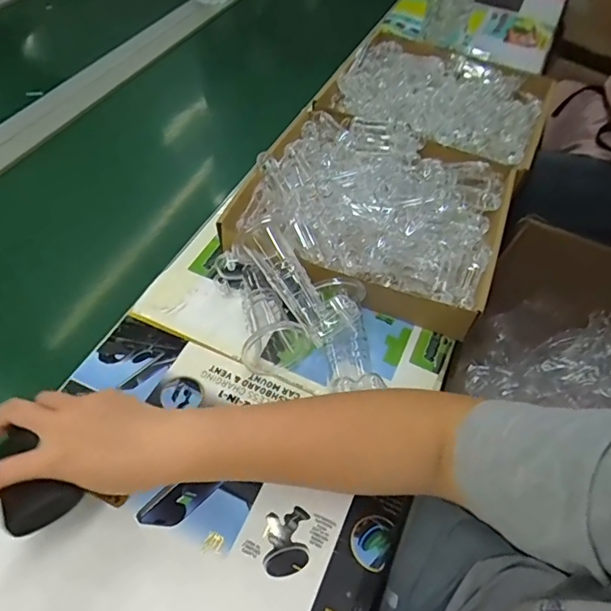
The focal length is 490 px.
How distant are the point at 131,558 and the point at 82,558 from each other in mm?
39

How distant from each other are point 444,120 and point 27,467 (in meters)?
0.66

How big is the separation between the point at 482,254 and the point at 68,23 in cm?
144.5

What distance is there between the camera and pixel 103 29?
57.21 inches

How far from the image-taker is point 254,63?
4.070 feet

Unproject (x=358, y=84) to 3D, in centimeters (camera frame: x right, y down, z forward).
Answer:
(8.1, -34.0, 76.0)

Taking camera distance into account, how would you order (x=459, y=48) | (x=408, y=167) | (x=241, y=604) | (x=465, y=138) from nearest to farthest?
1. (x=241, y=604)
2. (x=408, y=167)
3. (x=465, y=138)
4. (x=459, y=48)

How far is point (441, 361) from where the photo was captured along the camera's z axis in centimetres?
53.2

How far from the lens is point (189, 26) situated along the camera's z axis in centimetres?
102.3

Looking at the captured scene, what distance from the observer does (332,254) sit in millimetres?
553

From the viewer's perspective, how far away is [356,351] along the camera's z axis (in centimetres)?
49.5

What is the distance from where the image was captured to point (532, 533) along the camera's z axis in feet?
1.01

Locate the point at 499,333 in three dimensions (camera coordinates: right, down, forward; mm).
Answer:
(346, 50, 883)

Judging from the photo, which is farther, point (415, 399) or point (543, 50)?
point (543, 50)

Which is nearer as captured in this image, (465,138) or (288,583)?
(288,583)

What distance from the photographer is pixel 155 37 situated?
1015 mm

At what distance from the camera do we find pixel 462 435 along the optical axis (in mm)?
341

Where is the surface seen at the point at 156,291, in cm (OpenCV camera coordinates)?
(-17.1, -1.6, 56.6)

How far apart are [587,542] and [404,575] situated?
0.33m

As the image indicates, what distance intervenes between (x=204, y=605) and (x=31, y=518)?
0.477 ft

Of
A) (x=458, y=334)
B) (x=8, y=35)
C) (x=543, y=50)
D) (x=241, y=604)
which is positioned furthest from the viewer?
(x=8, y=35)

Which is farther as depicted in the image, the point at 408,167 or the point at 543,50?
the point at 543,50

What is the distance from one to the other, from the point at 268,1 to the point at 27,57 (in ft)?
2.53
